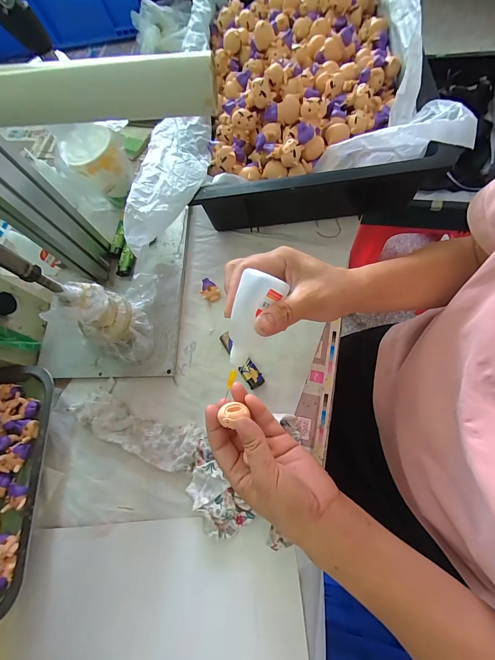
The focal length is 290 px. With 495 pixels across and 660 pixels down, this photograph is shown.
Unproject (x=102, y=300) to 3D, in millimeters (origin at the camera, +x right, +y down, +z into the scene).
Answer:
(-161, -33, 324)

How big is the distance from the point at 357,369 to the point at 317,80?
0.414 metres

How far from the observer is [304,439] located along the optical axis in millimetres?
331

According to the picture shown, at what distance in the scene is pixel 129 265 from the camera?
16.89 inches

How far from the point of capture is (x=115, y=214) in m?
0.485

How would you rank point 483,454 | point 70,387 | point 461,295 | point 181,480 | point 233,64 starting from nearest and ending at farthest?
point 483,454 → point 461,295 → point 181,480 → point 70,387 → point 233,64

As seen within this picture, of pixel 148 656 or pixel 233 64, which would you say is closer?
pixel 148 656

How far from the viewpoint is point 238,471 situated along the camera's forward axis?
27.7cm

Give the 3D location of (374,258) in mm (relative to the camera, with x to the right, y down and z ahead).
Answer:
(351, -198, 799)

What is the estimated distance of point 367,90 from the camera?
362 millimetres

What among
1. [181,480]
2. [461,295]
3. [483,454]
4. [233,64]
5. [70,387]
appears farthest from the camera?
[233,64]

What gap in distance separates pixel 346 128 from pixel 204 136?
0.602 ft

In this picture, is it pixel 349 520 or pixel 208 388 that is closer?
pixel 349 520

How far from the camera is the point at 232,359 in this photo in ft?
0.809

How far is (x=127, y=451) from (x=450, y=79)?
0.991m

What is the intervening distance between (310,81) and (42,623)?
719 mm

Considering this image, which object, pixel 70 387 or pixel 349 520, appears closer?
pixel 349 520

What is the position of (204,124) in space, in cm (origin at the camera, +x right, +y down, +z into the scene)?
(-5.7, -27.5, 38.8)

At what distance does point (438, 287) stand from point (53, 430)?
1.630 ft

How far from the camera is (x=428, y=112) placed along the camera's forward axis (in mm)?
329

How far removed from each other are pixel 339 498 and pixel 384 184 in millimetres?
337

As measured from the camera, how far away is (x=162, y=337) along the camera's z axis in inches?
15.32

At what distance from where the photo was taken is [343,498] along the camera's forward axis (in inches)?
10.24
